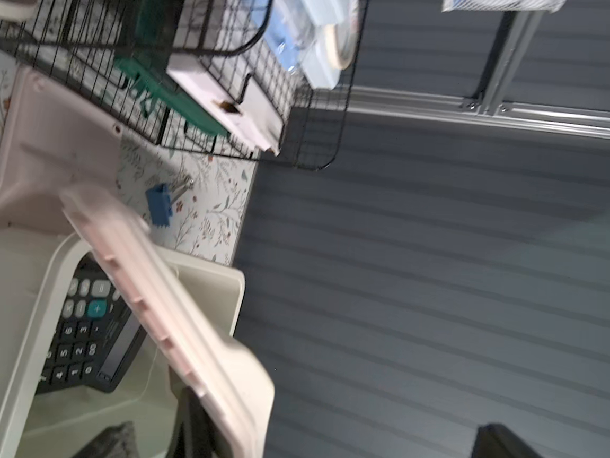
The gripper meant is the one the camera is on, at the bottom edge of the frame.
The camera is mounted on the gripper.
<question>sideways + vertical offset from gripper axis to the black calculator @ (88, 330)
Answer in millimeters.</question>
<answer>left by 234, then down by 174</answer>
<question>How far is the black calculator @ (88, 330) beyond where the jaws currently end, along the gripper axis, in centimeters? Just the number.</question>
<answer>25</answer>
